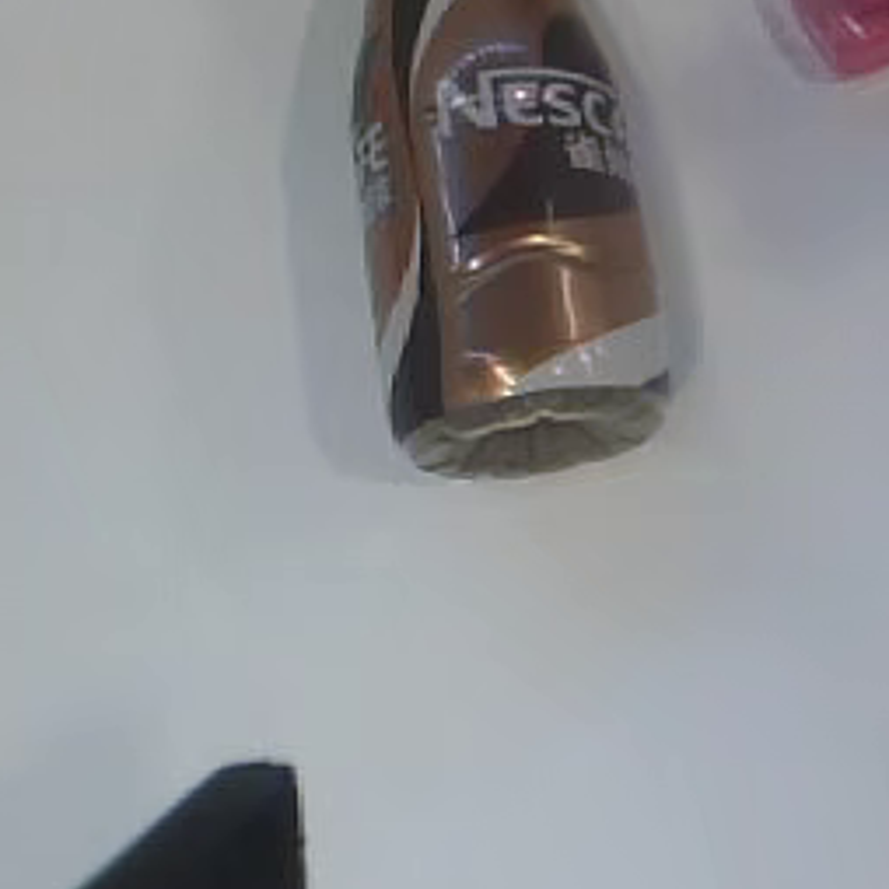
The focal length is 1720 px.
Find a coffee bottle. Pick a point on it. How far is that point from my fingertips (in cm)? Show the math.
Where the fingertips would meet: pixel (731, 884), depth ~ 12.0 cm
Coffee bottle: pixel (512, 285), depth ~ 32.9 cm
Forward = object depth - fingertip depth = 32.9 - 12.0 = 20.9 cm
Right of the fingertips ~ -3.8 cm
Down from the fingertips ~ -6.0 cm
Distance = sqrt(forward**2 + right**2 + down**2) = sqrt(20.9**2 + (-3.8)**2 + (-6.0)**2) = 22.1 cm
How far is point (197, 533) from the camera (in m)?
0.378
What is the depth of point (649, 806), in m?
0.366
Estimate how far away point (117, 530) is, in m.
0.378
